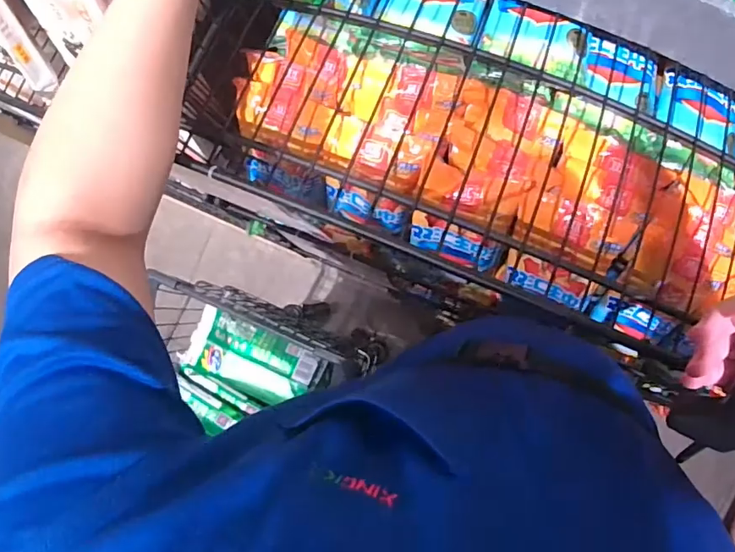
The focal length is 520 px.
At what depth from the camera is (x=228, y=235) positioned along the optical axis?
4.884 feet

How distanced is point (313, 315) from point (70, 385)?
111.0 centimetres

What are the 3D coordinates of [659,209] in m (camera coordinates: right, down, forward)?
(0.286, -0.060, 0.447)

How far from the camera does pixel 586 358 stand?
1.211 ft

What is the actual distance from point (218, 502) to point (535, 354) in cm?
26.3

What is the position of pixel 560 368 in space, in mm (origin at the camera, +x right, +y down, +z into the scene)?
(142, 68, 358)

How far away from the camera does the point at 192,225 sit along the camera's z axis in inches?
57.68

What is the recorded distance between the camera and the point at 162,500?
17.7cm

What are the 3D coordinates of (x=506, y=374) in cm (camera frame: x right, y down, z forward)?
(9.7, 6.8, 34.6)

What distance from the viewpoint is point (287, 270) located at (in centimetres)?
145.1

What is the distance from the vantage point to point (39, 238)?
10.20 inches

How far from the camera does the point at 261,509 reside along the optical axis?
19.1cm

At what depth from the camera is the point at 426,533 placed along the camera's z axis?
0.659 feet

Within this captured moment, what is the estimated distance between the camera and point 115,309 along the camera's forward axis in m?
0.236
